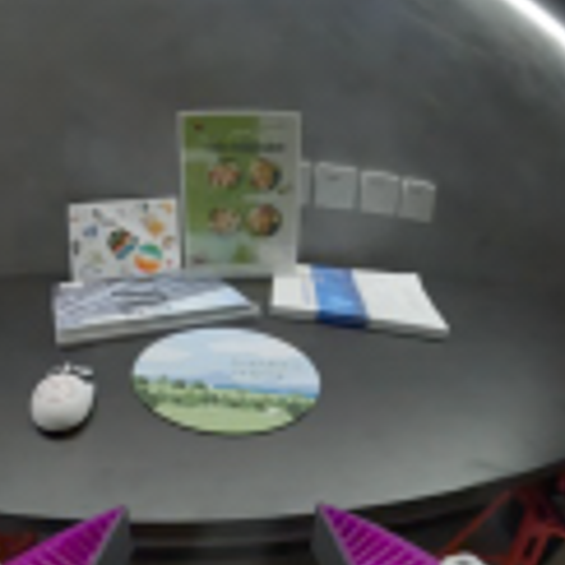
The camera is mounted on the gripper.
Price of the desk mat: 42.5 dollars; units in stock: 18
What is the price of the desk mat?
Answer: The desk mat costs 42.5 dollars.
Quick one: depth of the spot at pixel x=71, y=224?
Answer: Around 0.680 m.
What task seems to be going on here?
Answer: Handling or tidying desk items
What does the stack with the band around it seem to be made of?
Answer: It seems to be made of paper.
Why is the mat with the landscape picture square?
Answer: The mat with the landscape picture isn't square; it has a rounded, oval look.
